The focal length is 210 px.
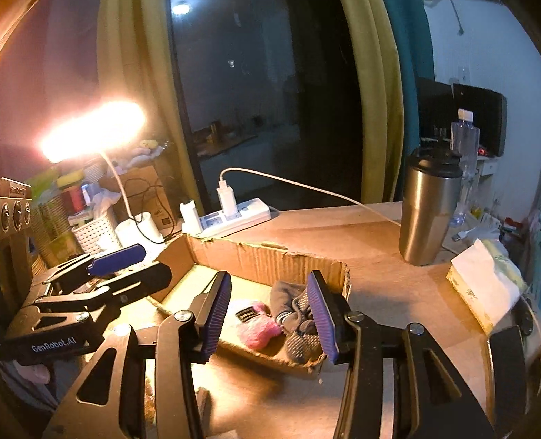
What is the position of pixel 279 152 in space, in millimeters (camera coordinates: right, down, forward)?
(32, -251, 766)

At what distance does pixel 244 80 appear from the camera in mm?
630

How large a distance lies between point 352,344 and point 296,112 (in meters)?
0.81

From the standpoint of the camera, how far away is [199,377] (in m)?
0.18

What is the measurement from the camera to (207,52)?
55.1cm

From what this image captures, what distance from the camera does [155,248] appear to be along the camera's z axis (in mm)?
400

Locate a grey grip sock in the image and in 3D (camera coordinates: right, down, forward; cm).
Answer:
(296, 315), at (2.8, 10.5, 21.3)

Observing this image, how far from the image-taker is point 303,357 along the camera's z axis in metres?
0.14

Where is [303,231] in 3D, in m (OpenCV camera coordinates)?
(0.063, 0.024, 0.404)

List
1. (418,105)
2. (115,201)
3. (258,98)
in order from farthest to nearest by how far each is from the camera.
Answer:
(418,105) → (258,98) → (115,201)

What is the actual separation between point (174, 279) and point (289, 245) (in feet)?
0.68

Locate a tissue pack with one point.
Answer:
(482, 288)

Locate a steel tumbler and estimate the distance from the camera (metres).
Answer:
(430,215), 0.220 metres

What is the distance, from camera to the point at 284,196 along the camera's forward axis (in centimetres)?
83.6

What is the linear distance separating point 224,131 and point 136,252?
0.61 m

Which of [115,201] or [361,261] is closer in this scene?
[361,261]

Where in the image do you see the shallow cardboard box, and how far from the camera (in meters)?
(258,257), 0.278 meters

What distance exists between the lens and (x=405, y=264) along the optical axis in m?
0.28

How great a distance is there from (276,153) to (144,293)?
0.72 metres

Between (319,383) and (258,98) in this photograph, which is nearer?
(319,383)

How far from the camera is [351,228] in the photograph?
0.39m
